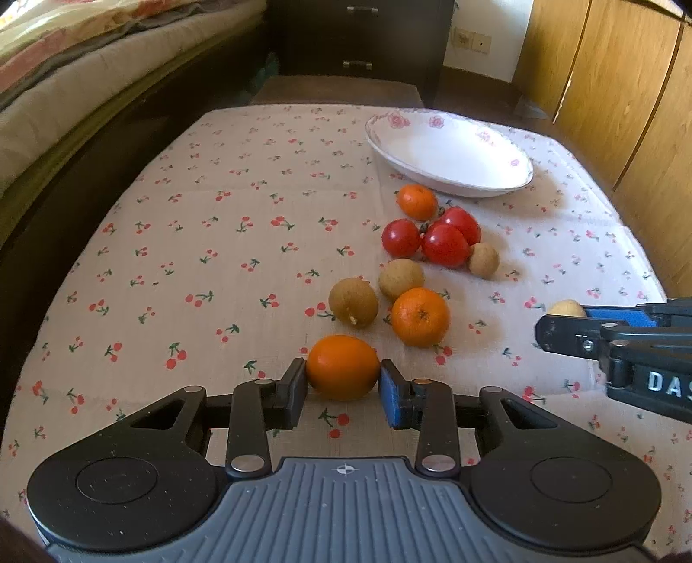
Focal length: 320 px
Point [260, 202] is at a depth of 26.3 cm.
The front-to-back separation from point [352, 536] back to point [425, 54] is 75.9 cm.
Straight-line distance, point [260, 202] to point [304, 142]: 12.7 cm.
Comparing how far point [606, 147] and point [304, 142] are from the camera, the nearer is point [304, 142].
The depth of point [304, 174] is 29.4 cm.
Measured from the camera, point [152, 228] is 23.4 cm away.
